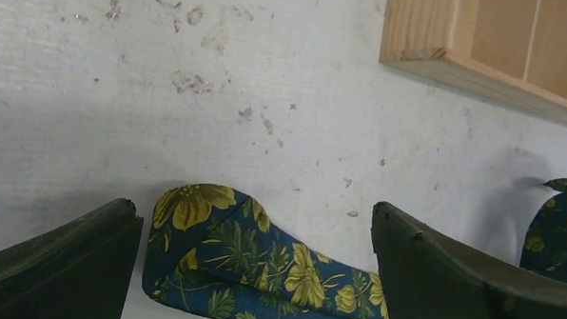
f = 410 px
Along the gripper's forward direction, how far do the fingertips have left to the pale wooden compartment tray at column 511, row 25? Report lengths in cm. About 20.4 cm, forward only.
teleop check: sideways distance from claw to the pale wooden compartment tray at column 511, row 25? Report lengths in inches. 7.6 in right, roughly.
